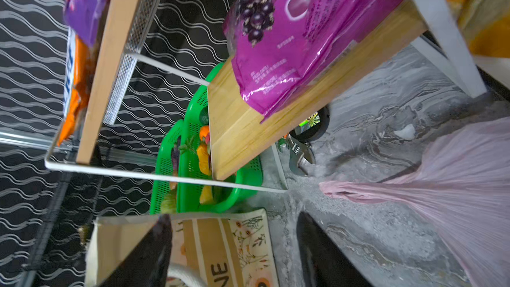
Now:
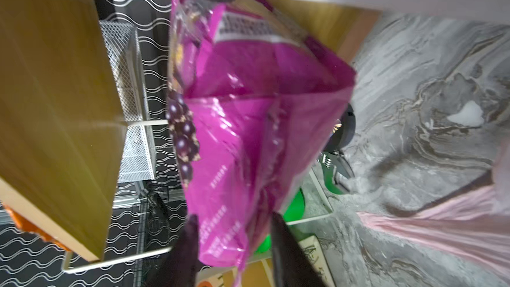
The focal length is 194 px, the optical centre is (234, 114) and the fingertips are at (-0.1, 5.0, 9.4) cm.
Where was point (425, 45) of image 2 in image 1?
[394, 82]
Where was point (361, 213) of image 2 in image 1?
[325, 182]
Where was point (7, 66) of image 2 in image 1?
out of view
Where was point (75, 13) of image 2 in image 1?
out of view
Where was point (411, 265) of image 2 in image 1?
[341, 228]
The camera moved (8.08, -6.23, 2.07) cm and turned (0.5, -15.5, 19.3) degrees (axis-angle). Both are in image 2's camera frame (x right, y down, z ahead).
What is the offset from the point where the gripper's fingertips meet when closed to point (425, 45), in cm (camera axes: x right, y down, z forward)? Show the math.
In image 1: (394, 82)
Lens distortion: small
With the camera's turn undone = (394, 82) rotated by (-0.5, 15.5, -19.3) degrees = (480, -4)
Shift in x = 480 - 425 = 55 px
Pixels from centre = 480 - 234 = 246 px
Depth = (focal length × move right - pixels from centre × move ahead) / shift = (194 × 8.08 - 246 × 2.07) / 55 = (1567.52 - 509.22) / 55 = 1058.3 / 55 = 19.2 cm
Right of the camera ≈ 19.1 cm
Down from the camera ≈ -6.4 cm
From the fingertips = (right, down, depth) - fingertips = (19.1, -6.4, 19.2) - (-0.1, 5.0, 9.4) = (19.2, -11.4, 9.8) cm
Between the fingers? no
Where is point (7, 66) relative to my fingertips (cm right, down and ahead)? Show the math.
In image 1: out of view, so can't triangulate
Estimated depth ≈ 10.8 cm
Right of the camera ≈ -12.7 cm
Down from the camera ≈ -2.5 cm
From the fingertips = (right, down, depth) - fingertips = (-12.7, -2.5, 10.8) - (-0.1, 5.0, 9.4) = (-12.6, -7.5, 1.4) cm
Between the fingers? no
